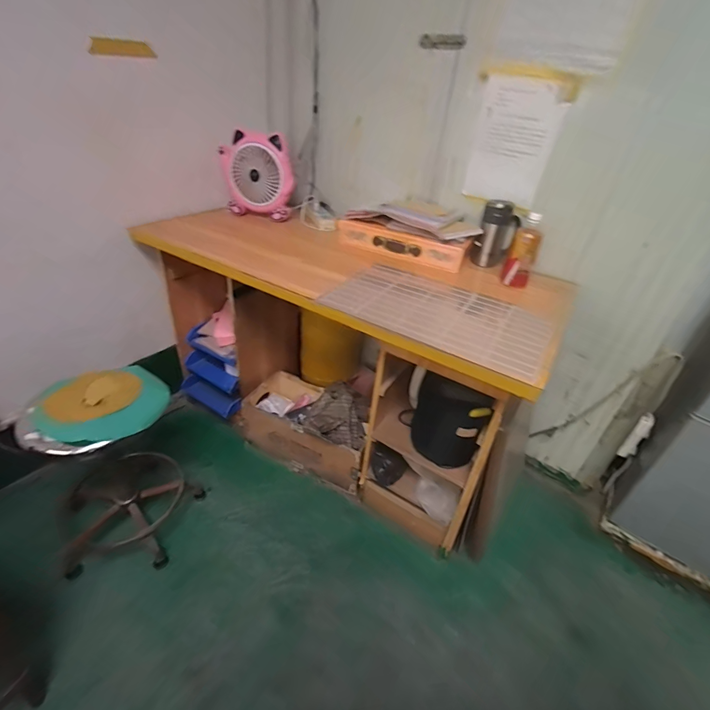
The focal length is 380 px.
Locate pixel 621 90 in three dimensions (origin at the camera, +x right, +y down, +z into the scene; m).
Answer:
(0.616, -0.611, 0.878)

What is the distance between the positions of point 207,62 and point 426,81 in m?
0.68

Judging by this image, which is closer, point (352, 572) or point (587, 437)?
point (352, 572)

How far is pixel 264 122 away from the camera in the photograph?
143.4cm

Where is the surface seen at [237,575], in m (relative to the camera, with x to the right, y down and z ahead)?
(-0.311, 0.584, 1.010)

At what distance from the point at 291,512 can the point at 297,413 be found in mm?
317

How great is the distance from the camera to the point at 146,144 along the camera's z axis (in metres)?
1.10

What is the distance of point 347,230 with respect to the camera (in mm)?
1130

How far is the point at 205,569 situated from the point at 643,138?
1.52 metres

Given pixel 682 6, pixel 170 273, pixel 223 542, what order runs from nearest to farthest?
pixel 682 6 < pixel 223 542 < pixel 170 273

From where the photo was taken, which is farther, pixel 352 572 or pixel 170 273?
pixel 170 273

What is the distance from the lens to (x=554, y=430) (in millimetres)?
1242

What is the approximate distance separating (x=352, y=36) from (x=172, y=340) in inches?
44.36

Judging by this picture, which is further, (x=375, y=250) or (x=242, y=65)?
(x=242, y=65)

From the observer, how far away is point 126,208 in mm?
1216

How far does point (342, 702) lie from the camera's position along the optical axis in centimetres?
84.6

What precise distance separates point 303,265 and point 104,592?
0.94 m

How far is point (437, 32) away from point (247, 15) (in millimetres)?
659

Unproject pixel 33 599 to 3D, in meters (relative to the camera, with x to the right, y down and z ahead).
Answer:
(-0.682, 0.519, 0.808)

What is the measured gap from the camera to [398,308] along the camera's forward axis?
2.776 feet

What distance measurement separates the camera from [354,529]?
113.0 cm

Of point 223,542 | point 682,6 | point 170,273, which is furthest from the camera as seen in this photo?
point 170,273

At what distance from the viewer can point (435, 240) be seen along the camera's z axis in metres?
1.03
